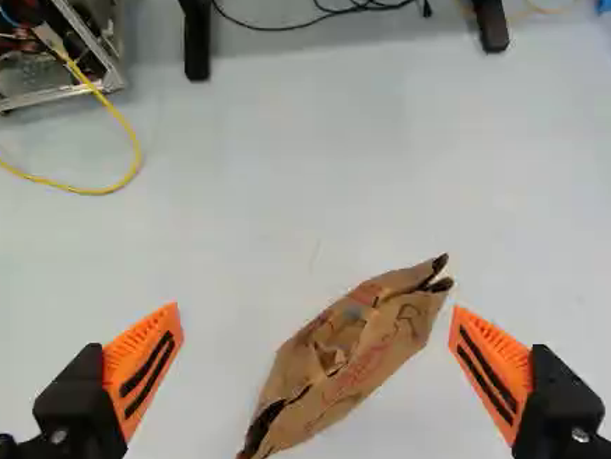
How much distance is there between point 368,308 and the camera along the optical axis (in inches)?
19.00

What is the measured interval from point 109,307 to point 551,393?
0.888 metres

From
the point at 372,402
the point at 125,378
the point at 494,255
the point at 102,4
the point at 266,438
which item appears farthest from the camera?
the point at 102,4

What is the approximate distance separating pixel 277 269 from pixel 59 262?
0.547 meters

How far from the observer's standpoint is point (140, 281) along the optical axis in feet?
2.665

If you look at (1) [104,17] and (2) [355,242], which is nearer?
(2) [355,242]

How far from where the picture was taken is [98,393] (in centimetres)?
11.5

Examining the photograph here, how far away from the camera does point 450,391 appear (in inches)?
27.36

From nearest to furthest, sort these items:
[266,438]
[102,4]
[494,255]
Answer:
[266,438] → [494,255] → [102,4]

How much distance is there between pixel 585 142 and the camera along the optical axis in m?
0.865

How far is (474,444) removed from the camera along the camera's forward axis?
65.9 cm

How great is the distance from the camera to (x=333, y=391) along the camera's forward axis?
20.20 inches

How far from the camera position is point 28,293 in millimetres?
820

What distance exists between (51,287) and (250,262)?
19.37 inches

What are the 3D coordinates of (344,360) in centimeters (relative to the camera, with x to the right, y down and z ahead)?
(5.3, 17.8, 44.7)

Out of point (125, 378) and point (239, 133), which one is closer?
point (125, 378)

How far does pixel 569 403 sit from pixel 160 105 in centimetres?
109.2

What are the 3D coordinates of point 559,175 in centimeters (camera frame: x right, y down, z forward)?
(65.4, -13.9, 83.8)

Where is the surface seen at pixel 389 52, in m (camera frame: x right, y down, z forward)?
(0.248, -0.523, 0.997)

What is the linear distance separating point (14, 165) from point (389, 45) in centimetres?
112.2

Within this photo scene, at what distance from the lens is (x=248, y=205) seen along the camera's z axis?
0.863 m

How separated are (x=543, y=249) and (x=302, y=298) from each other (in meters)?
0.589

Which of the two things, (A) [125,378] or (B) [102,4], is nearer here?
(A) [125,378]
